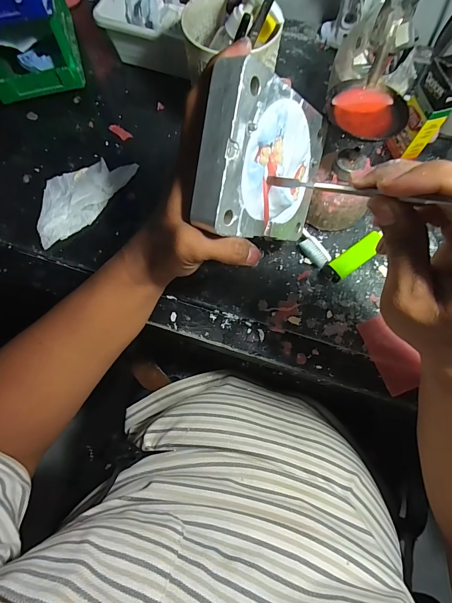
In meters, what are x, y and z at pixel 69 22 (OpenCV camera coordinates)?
(-0.216, -0.384, 0.456)

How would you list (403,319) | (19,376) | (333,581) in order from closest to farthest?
(403,319) < (333,581) < (19,376)

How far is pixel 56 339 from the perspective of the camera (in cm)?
28.2

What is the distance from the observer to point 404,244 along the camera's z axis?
18.3 centimetres

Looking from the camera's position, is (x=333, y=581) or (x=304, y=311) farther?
(x=304, y=311)

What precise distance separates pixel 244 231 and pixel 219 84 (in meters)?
0.096

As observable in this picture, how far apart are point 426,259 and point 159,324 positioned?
243mm

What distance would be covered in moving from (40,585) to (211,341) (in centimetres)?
21.2

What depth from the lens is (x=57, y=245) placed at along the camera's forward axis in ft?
1.197

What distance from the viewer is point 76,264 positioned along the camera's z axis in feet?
1.180

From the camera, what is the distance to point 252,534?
0.257 metres

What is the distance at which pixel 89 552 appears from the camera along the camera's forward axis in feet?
0.684

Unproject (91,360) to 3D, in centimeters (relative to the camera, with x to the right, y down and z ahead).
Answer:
(-12.1, 5.3, 29.6)

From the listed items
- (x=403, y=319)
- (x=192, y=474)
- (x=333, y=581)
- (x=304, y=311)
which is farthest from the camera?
(x=304, y=311)

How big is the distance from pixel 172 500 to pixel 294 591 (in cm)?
11.0

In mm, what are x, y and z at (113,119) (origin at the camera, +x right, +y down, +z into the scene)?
(-144, -232, 421)

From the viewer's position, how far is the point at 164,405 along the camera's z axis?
44.2 centimetres

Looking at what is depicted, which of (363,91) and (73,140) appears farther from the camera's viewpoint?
(73,140)

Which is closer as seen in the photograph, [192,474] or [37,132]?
[192,474]

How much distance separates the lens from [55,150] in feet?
1.330

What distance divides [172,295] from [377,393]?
0.744 ft

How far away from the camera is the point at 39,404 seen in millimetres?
287

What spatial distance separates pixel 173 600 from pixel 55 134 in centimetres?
48.1
